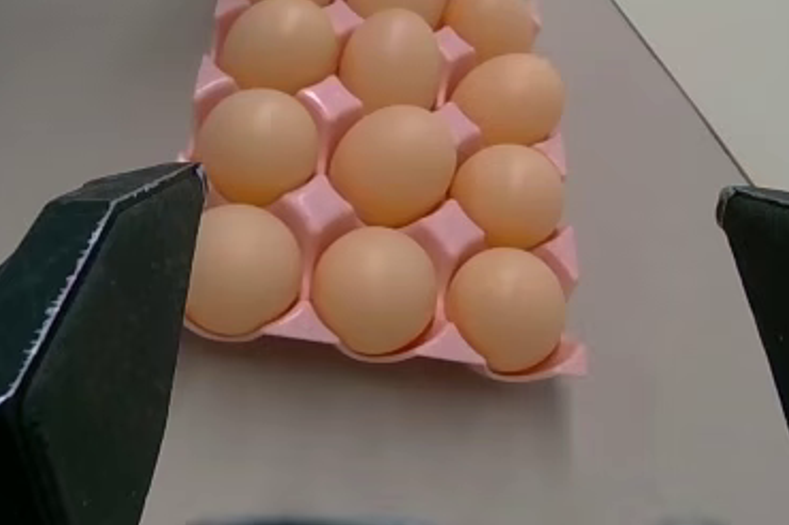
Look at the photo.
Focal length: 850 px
(1) Do you know how wide the egg at (374, 287) is?
A) 37 millimeters
B) 63 millimeters
C) 22 millimeters
Solution: A
(2) What depth would a depth sensor at the camera report for the egg at (374, 287)?
A) 86 millimeters
B) 249 millimeters
C) 146 millimeters
Solution: B
